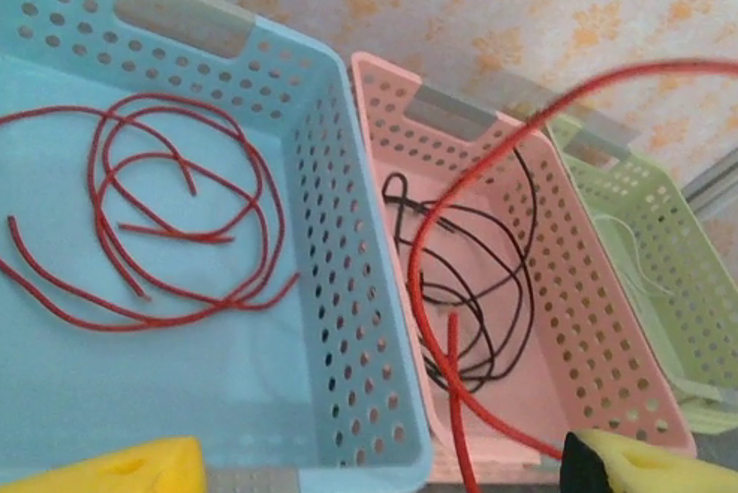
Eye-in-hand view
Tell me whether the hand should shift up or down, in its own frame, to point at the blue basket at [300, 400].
down
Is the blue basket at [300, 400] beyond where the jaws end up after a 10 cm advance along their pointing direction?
yes
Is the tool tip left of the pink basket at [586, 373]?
yes
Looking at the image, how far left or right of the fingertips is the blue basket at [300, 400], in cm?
left 4.5 cm
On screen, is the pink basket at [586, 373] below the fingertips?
no
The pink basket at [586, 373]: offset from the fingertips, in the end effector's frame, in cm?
right 15.0 cm / down 20.2 cm / forward 28.0 cm
